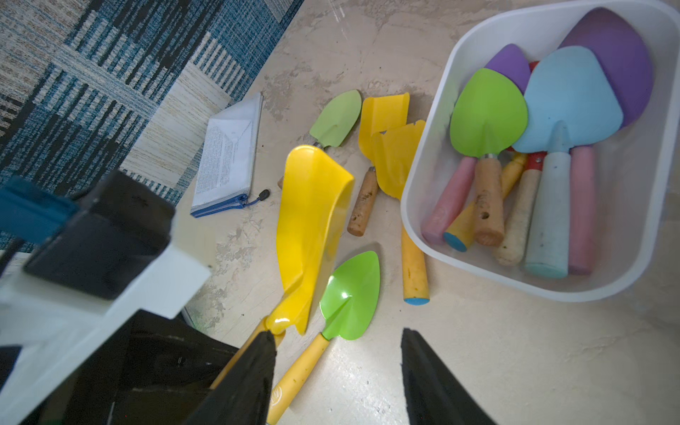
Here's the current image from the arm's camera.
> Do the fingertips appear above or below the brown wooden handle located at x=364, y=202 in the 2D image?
below
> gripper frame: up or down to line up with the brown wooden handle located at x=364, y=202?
down
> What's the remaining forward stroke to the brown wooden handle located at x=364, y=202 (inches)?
8.2 in
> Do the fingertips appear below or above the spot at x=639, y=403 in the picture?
above
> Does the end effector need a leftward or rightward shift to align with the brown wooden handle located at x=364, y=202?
right
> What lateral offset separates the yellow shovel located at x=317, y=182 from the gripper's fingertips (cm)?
1.1 cm to the left
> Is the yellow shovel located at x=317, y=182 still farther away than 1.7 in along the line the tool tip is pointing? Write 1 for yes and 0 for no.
1
